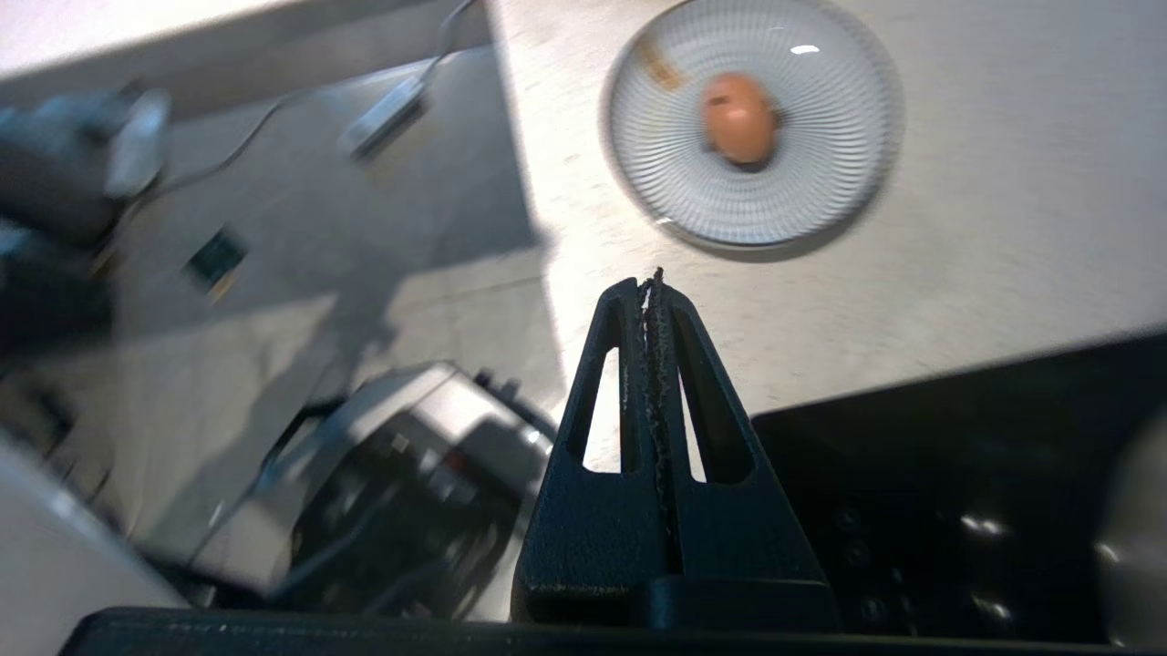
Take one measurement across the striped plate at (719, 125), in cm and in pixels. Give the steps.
True span ≈ 19.0 cm
Endpoints: (605, 125), (902, 125)
Apparent span = 902 - 605 = 297 px
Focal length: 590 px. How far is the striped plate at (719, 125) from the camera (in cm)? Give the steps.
Distance = focal length * true span / apparent span = 590 * 19.0 / 297 = 37.7 cm
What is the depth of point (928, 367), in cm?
34.7
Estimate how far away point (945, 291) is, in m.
0.353
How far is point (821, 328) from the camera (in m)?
0.360
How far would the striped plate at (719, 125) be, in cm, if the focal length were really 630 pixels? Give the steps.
Distance = focal length * true span / apparent span = 630 * 19.0 / 297 = 40.3 cm
